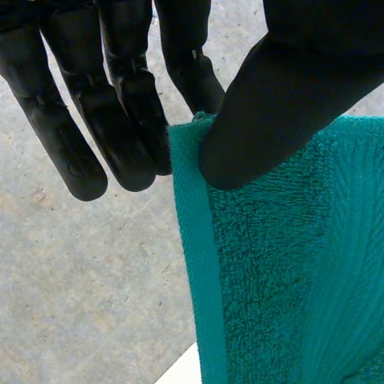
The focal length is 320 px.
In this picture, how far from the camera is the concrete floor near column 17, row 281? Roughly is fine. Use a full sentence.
The distance between the lens and the concrete floor near column 17, row 281 is 55 centimeters.
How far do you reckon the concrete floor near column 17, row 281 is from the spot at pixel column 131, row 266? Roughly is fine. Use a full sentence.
Measured in 3D, the distance from the concrete floor near column 17, row 281 to the spot at pixel column 131, row 266 is 21 centimeters.
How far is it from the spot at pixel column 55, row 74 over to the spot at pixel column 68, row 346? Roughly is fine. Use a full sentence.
Measured point to point, the spot at pixel column 55, row 74 and the spot at pixel column 68, row 346 are 53 centimeters apart.
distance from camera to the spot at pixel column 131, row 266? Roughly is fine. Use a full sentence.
Measured from the camera, the spot at pixel column 131, row 266 is 60 centimeters away.
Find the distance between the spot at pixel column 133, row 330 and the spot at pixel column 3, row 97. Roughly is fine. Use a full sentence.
A straight line from the spot at pixel column 133, row 330 to the spot at pixel column 3, row 97 would be 52 centimeters long.
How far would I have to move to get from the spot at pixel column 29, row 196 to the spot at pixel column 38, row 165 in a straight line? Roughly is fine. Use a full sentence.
Measured in 3D, the distance from the spot at pixel column 29, row 196 to the spot at pixel column 38, row 165 is 6 centimeters.
